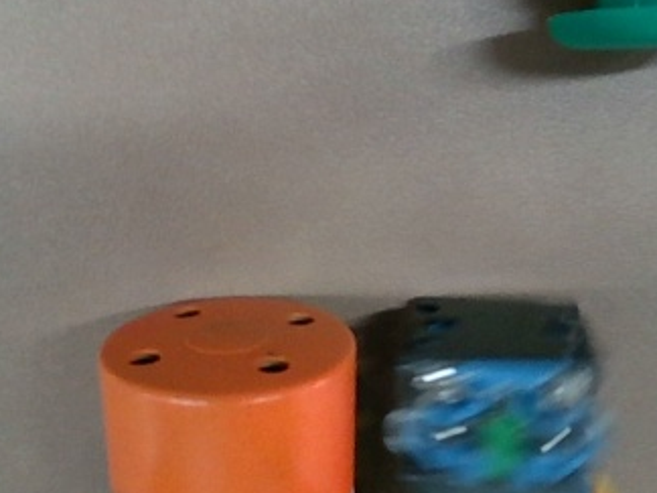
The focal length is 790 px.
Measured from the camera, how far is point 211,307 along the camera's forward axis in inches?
5.98

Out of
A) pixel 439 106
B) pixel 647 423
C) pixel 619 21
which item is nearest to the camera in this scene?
pixel 619 21

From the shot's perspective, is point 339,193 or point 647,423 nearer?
point 339,193

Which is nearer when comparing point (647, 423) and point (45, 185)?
point (45, 185)

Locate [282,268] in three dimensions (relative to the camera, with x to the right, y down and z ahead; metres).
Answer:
(-0.009, 0.004, 0.155)

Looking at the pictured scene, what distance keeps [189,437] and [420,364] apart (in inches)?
1.81

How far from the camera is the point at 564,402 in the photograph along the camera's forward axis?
0.144 m

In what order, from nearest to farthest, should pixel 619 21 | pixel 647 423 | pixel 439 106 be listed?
pixel 619 21, pixel 439 106, pixel 647 423

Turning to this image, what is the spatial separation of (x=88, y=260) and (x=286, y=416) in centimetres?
5.4

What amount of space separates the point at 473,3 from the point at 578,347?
0.219 ft

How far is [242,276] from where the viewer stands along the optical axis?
0.508 ft

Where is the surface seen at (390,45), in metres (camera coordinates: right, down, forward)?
(0.011, -0.037, 0.146)

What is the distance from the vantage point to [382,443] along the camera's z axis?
0.168 m

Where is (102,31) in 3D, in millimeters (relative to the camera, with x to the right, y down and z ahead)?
(-40, -38, 139)

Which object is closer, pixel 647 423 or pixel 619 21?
pixel 619 21

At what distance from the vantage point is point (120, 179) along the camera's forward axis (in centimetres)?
14.7

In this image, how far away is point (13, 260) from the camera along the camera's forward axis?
148 mm

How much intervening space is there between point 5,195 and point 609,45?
11.0 centimetres

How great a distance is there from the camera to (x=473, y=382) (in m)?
0.143

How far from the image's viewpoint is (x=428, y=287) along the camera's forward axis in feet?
0.526

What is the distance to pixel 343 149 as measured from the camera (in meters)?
0.150

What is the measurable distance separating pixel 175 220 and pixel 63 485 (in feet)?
0.207

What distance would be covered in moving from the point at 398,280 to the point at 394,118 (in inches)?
1.28
